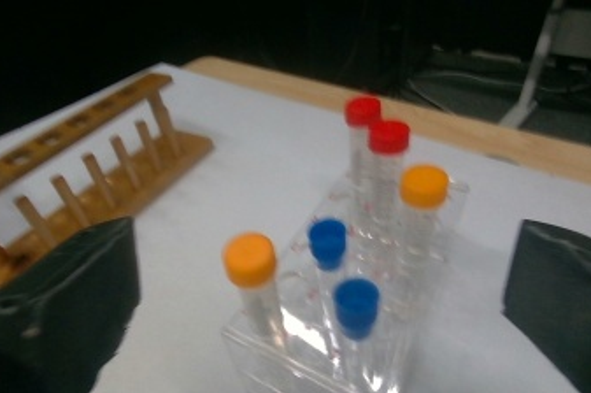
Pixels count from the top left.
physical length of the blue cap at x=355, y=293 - 22 millimetres.
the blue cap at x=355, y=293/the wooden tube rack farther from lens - The wooden tube rack.
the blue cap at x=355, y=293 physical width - 14 millimetres.
